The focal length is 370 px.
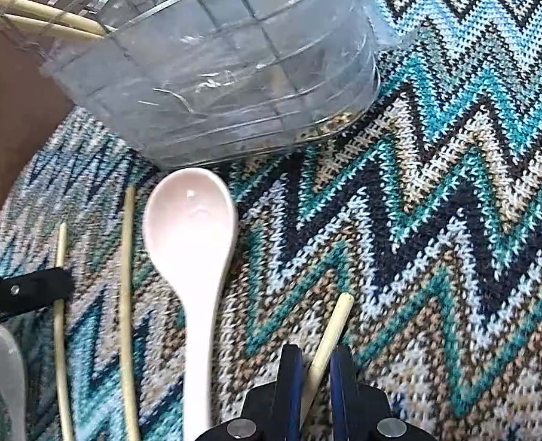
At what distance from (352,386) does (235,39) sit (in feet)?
0.382

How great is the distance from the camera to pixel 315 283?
138mm

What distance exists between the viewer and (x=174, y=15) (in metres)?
0.108

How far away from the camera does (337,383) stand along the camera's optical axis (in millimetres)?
97

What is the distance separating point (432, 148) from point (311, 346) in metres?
0.096

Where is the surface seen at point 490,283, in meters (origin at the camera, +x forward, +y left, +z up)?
(0.110, -0.075, -0.020)

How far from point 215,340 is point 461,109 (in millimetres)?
148

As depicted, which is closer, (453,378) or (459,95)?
(453,378)

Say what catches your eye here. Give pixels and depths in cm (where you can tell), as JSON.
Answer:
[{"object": "zigzag mat", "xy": [517, 214], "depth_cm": 11.6}, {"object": "clear holder", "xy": [224, 52]}, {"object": "pink spoon", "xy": [194, 238], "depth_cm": 15.5}]

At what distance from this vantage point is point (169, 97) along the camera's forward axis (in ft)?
0.472

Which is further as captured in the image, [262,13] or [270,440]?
[262,13]

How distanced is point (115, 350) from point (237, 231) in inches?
3.52

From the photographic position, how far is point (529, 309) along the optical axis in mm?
99

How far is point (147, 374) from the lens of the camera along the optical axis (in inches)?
5.95

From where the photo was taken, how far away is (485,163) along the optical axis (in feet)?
0.429

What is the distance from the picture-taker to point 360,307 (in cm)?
12.7

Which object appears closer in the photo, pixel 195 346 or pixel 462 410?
pixel 462 410

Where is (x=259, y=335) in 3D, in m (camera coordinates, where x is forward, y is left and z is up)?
(0.138, 0.005, -0.044)
